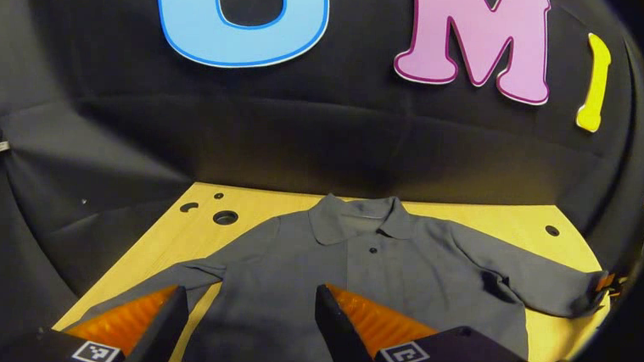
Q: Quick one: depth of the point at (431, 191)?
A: 58.5 centimetres
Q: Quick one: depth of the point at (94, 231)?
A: 51.7 centimetres
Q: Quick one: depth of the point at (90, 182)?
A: 48.7 centimetres
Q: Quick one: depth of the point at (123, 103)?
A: 43.1 centimetres
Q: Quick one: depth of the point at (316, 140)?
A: 49.9 centimetres
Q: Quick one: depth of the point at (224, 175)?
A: 60.5 centimetres
